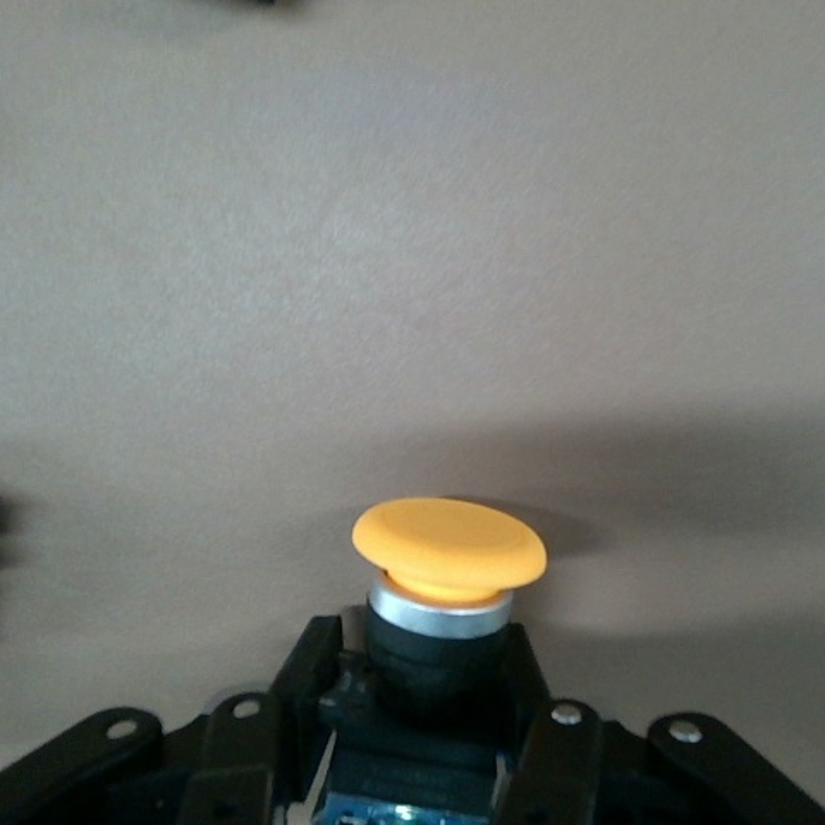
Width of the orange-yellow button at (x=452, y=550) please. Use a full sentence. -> A gripper closing on the orange-yellow button at (x=452, y=550) needs an opening of about 38 millimetres.
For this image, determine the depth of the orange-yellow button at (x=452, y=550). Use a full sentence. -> The orange-yellow button at (x=452, y=550) sits 132 millimetres from the camera.
